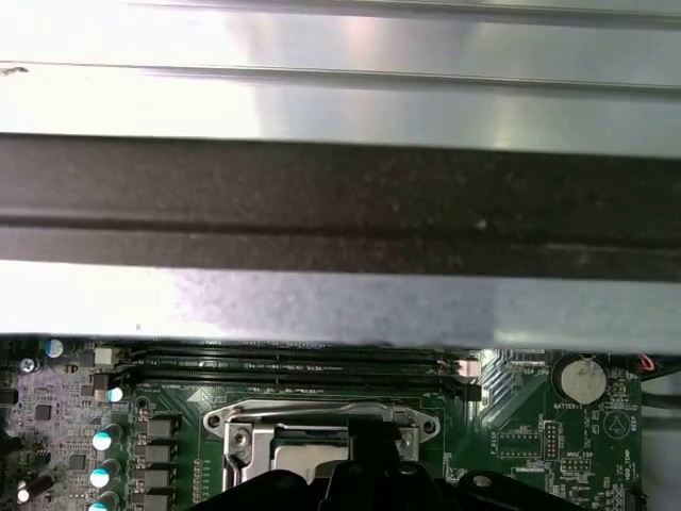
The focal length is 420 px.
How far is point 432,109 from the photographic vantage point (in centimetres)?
22.5

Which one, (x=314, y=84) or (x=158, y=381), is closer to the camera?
(x=158, y=381)

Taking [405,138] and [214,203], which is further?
[405,138]

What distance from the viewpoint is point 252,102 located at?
0.223m

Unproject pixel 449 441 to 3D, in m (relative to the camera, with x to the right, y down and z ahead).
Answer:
(0.048, 0.079, 0.185)

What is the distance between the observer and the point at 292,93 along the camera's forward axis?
8.77 inches

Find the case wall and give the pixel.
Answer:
(341, 202)

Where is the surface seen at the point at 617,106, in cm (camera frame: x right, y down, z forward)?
(14.7, -8.2, 22.1)

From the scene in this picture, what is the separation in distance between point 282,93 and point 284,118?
13 mm

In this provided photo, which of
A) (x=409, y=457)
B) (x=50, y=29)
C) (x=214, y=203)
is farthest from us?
(x=50, y=29)

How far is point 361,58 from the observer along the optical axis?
220 millimetres

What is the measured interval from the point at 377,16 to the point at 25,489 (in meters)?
0.269

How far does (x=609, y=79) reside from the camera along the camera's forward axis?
0.723ft

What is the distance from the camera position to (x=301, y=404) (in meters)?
0.182

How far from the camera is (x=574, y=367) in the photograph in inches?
7.17

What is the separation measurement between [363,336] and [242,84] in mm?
215

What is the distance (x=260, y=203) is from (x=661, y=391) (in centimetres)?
24.3

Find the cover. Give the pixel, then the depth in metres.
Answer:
(303, 458), 0.175 metres

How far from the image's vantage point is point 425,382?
184mm
